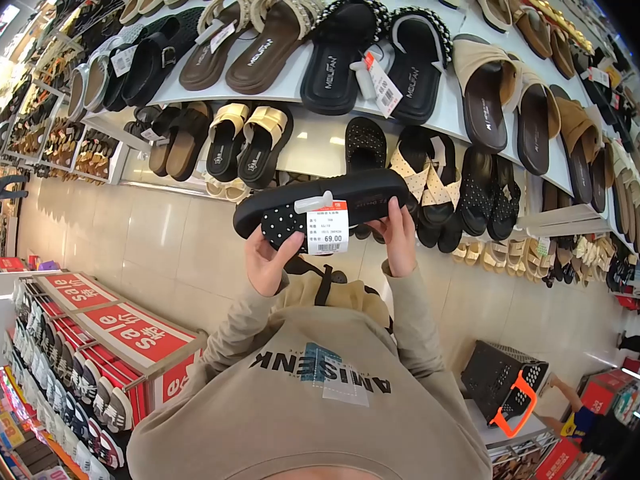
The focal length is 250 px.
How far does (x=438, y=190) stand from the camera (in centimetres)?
50.2

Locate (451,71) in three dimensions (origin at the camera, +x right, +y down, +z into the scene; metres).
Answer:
(0.190, -0.237, 0.252)

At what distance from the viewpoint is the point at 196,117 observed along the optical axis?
1.810 ft

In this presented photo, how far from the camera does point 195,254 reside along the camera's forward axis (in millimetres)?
1477

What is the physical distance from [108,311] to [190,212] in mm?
894

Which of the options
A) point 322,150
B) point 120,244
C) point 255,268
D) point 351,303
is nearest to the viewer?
point 255,268

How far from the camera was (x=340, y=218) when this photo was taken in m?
0.272

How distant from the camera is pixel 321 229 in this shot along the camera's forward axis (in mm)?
272

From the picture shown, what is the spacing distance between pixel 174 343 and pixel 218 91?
133.5cm

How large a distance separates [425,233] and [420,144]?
38.9 cm

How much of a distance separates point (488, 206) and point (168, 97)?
69.6 cm

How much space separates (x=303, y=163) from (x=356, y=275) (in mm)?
986

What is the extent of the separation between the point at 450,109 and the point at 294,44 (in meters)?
0.224

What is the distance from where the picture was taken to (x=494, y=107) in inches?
9.18

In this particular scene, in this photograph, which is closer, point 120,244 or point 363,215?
point 363,215

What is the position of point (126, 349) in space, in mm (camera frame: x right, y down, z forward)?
(-937, 538, 842)

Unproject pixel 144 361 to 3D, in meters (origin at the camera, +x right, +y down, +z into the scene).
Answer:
(-0.809, 0.566, 0.832)

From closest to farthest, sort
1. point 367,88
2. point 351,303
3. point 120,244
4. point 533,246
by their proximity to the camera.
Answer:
point 367,88, point 351,303, point 533,246, point 120,244

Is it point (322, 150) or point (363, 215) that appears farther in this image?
point (322, 150)

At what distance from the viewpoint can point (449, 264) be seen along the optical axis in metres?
1.324

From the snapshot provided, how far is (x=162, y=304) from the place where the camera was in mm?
1442

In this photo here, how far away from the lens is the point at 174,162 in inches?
22.19

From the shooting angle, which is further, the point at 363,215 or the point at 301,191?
the point at 363,215
